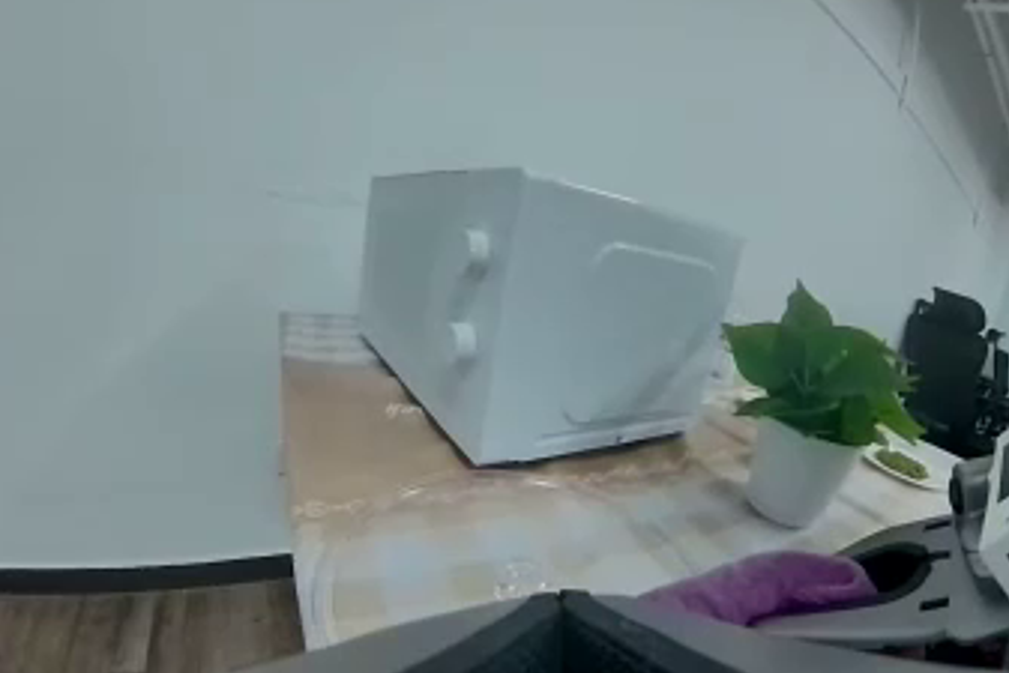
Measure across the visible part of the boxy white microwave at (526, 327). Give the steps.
Actual size ≈ 23.8 cm
Edges: (488, 465), (567, 183)
Size in the image = √((567 - 488)² + (465 - 183)²) = 293 px
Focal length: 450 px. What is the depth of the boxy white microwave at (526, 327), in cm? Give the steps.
Distance = focal length · actual size / size in the image = 450 · 23.8 / 293 = 36.6 cm
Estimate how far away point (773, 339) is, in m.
0.39
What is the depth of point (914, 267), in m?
2.61
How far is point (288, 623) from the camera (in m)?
0.94
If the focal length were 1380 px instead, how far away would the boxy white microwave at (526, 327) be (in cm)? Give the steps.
Distance = focal length · actual size / size in the image = 1380 · 23.8 / 293 = 112.1 cm
